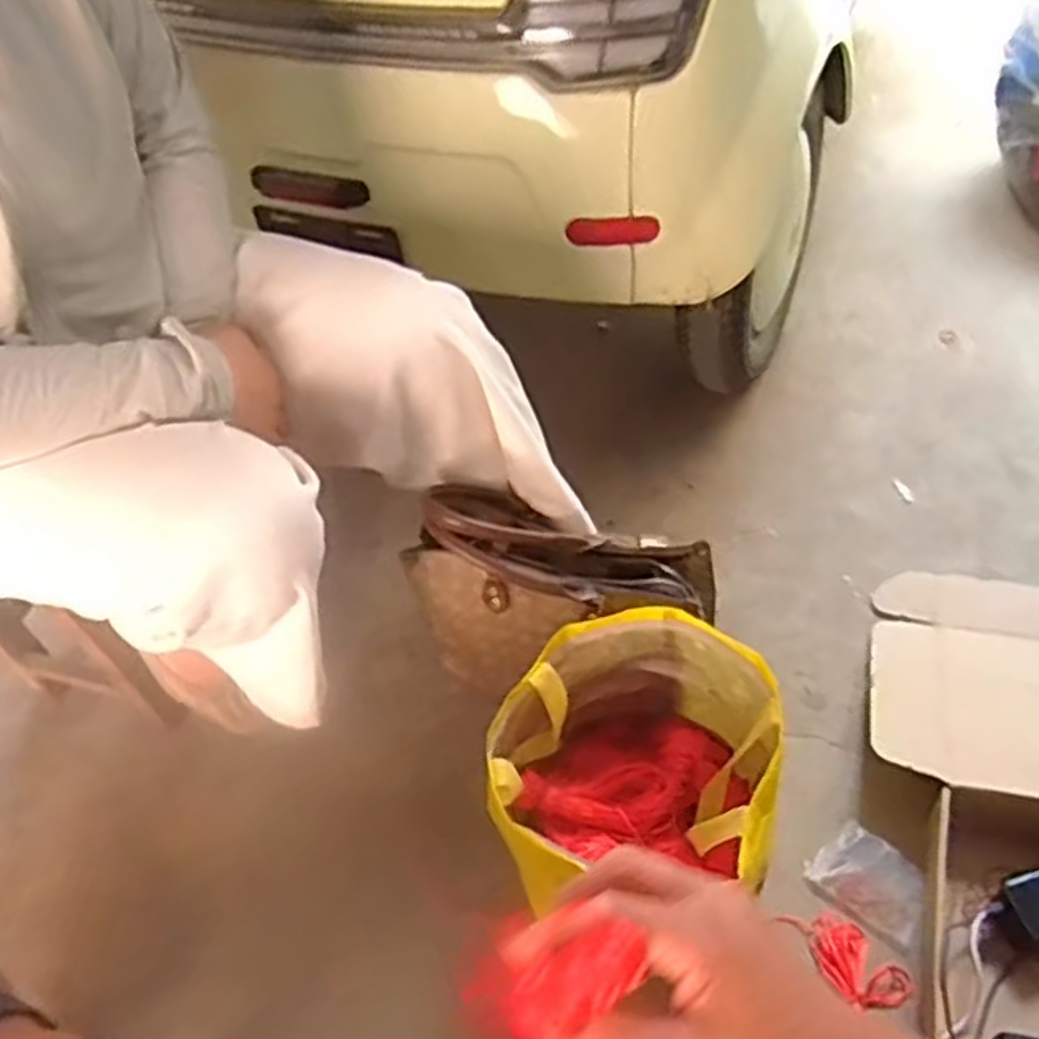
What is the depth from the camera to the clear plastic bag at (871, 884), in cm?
89.6
